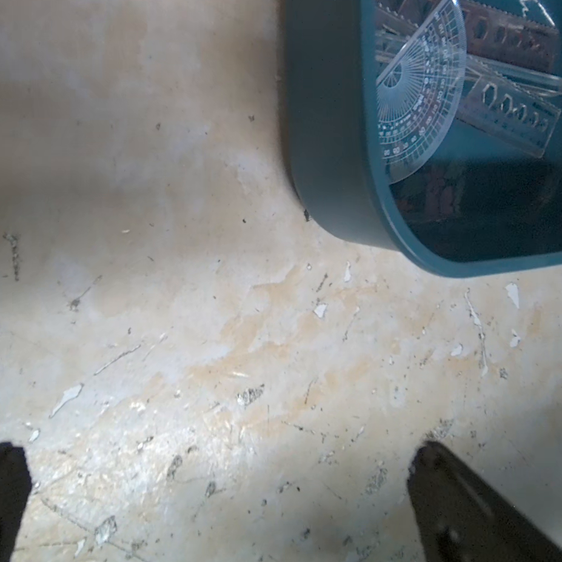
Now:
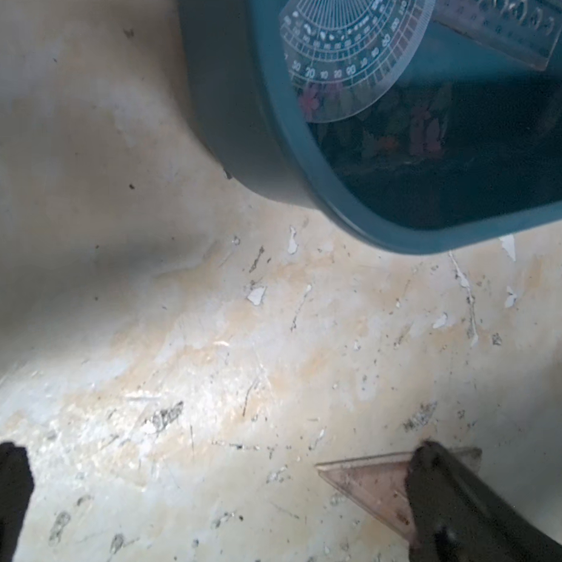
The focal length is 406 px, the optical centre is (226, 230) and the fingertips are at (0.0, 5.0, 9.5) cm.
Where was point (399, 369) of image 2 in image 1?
[424, 386]
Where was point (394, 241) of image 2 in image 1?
[433, 264]
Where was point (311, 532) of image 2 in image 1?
[349, 513]
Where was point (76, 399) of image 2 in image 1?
[195, 370]
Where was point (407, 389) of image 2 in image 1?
[429, 404]
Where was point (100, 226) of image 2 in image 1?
[222, 246]
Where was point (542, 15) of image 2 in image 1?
[538, 117]
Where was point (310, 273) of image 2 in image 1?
[359, 298]
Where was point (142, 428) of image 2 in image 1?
[235, 400]
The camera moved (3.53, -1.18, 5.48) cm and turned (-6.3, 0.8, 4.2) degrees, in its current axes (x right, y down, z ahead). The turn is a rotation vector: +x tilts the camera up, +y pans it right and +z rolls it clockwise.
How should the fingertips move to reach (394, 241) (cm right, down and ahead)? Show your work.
Same point in image 1: (433, 264)
Lens distortion: small
Without the rotation = (433, 264) rotated by (6.3, -0.8, -4.2) degrees = (426, 204)
Shift in y = 204 − 241 = -37 px
Pixels from centre = 204 − 230 = -26 px
Depth = (focal length × move down − pixels from centre × move ahead) / shift = (406 × (-1.18) − (-26) × 5.48) / (-37) = (-479.08 − (-142.48)) / (-37) = -336.6 / (-37) = 9.1 cm
Right of the camera = (x − centre x) × depth / focal length = (394 − 226) × 9.1 / 406 = 3.8 cm
Down from the camera = (y − centre y) × depth / focal length = (241 − 230) × 9.1 / 406 = 0.2 cm
Offset = (right, down, depth) − fingertips = (3.8, 0.2, 9.1) − (0.0, 5.0, 9.5) = (3.8, -4.8, -0.4) cm
Between the fingers? no
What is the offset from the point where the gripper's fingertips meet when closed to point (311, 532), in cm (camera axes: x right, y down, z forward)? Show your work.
Same point in image 1: (349, 513)
Lens distortion: small
Without the rotation = (349, 513) rotated by (6.3, -0.8, -4.2) degrees = (353, 442)
Shift in y = 442 − 532 = -90 px
Pixels from centre = 442 − 230 = 212 px
Depth = (focal length × move down − pixels from centre × move ahead) / shift = (406 × (-1.18) − 212 × 5.48) / (-90) = (-479.08 − 1161.76) / (-90) = -1640.84 / (-90) = 18.2 cm
Right of the camera ≈ 3.8 cm
Down from the camera ≈ 12.7 cm
Offset = (right, down, depth) − fingertips = (3.8, 12.7, 18.2) − (0.0, 5.0, 9.5) = (3.8, 7.7, 8.7) cm
Between the fingers? no
